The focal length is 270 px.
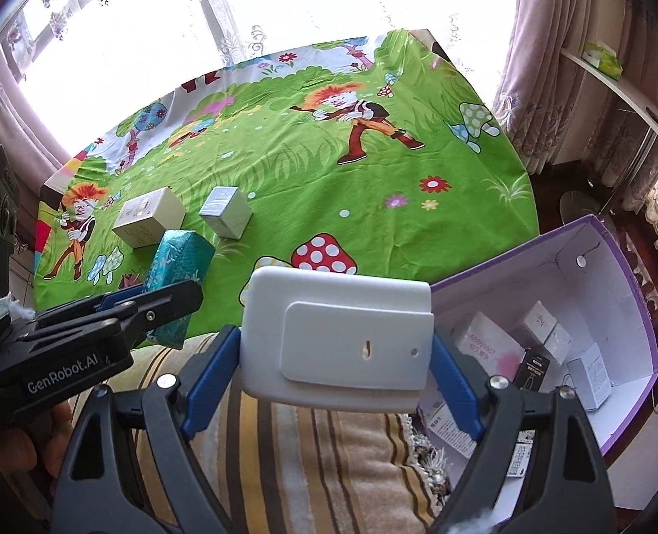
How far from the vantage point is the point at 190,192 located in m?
0.342

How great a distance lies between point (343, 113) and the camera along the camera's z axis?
37.1 centimetres

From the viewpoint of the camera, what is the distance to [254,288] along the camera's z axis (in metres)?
0.111

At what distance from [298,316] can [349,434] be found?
0.074 m

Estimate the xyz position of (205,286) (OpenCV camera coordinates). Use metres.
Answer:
(-0.131, 0.022, 0.260)

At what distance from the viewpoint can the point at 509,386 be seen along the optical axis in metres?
0.065

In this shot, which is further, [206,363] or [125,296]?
[125,296]

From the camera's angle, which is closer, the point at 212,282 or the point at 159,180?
the point at 212,282

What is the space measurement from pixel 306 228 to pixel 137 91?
747mm

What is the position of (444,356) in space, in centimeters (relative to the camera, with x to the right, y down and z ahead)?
(4.3, 3.4, 8.9)

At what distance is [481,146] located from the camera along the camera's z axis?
273mm

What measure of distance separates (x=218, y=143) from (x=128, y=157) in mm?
322

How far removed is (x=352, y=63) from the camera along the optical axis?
452 mm

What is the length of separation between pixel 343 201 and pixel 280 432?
23.0 centimetres

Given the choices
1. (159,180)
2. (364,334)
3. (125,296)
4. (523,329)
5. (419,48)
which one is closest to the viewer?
(364,334)

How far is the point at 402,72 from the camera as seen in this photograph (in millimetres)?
362

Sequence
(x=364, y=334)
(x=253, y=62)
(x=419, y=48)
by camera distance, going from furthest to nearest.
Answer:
1. (x=253, y=62)
2. (x=419, y=48)
3. (x=364, y=334)

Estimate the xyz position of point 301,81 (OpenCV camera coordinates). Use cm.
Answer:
(-6.0, -39.1, 45.8)

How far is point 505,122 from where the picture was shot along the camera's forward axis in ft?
2.251

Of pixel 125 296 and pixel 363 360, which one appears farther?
pixel 125 296

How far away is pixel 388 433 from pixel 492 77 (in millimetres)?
1128

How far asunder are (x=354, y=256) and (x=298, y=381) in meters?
0.160

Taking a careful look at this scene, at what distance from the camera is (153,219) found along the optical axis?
0.260 metres
